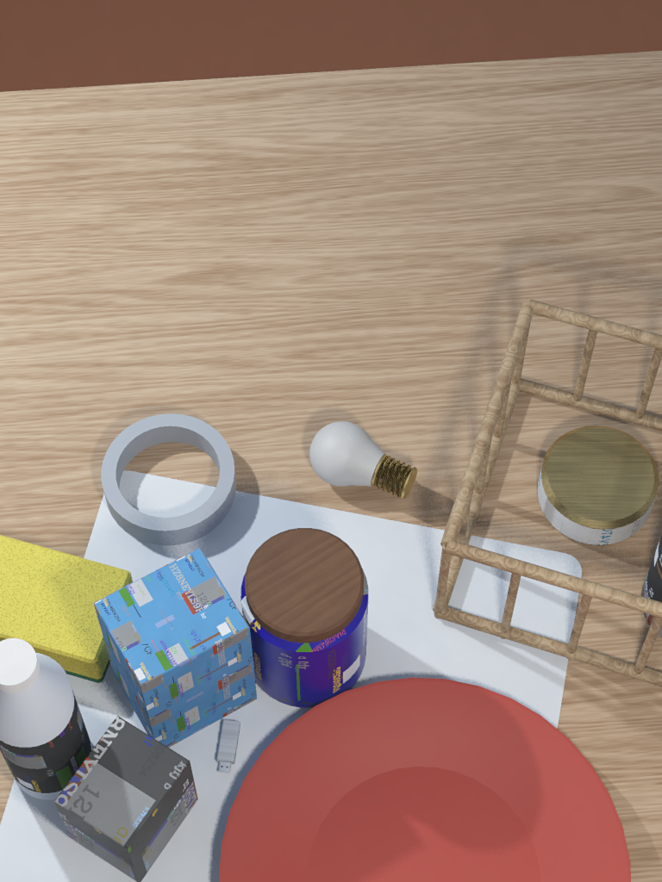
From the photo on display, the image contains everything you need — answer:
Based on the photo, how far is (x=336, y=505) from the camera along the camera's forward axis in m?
1.29

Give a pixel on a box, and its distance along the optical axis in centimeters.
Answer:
(178, 648), 110.2 centimeters

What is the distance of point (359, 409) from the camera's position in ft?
4.38

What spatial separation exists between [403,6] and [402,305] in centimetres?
134.0

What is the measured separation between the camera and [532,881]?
3.778 feet

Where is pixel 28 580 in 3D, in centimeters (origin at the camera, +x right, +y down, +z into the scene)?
(-21.0, 9.7, 122.1)

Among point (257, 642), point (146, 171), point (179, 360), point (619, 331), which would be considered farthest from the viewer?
point (146, 171)

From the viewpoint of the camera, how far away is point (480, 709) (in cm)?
119.4

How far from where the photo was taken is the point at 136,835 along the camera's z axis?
1.09 metres

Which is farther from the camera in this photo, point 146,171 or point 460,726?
point 146,171

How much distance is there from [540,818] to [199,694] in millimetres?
242

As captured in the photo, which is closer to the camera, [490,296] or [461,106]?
[490,296]

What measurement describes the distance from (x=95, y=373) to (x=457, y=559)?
318 millimetres

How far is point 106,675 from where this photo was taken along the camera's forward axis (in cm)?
122.7

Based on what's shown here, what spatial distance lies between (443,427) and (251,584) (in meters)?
0.26

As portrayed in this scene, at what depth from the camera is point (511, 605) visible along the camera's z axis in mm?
1189

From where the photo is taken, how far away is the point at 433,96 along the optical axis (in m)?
1.48

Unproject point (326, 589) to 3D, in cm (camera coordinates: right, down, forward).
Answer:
(-0.3, 9.5, 112.2)
